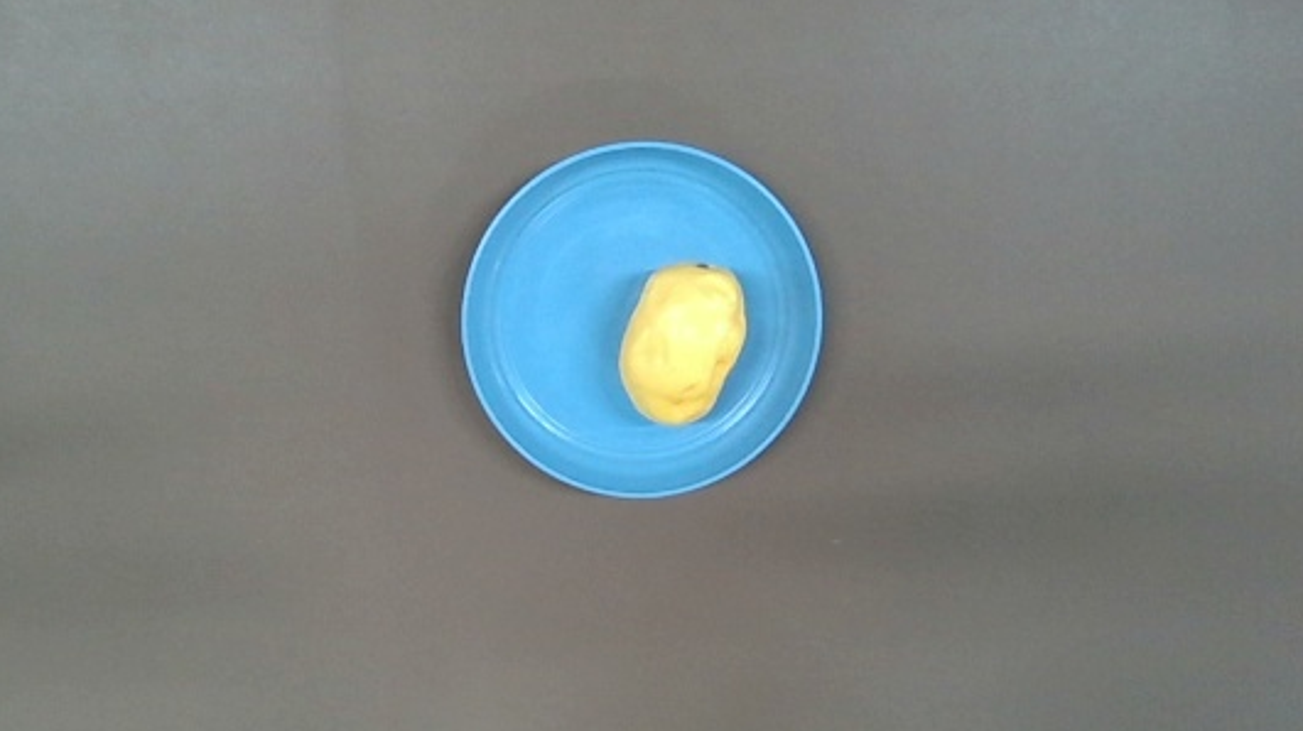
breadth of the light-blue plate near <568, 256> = 19.8 centimetres.
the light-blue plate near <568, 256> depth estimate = 53.0 centimetres.
